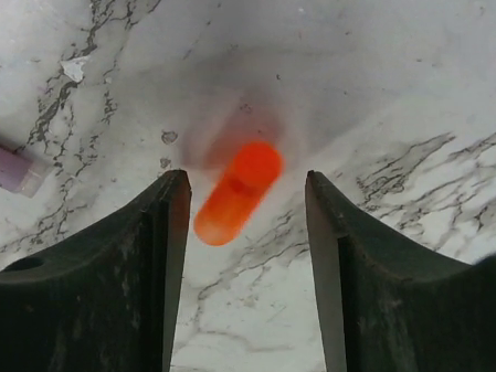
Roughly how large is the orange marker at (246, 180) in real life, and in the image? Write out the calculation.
True span ≈ 4.1 cm
Opposite edges: (204, 240), (271, 146)
Span in pixels = sqrt((271 - 204)^2 + (240 - 146)^2) = 115 px
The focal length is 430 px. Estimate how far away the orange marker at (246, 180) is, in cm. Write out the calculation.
Depth = focal length * true span / span in pixels = 430 * 4.1 / 115 = 15.3 cm
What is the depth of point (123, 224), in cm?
9.6
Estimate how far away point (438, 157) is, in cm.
16.4
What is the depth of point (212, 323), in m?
0.22
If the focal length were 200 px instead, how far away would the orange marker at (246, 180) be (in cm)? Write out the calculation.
Depth = focal length * true span / span in pixels = 200 * 4.1 / 115 = 7.1 cm
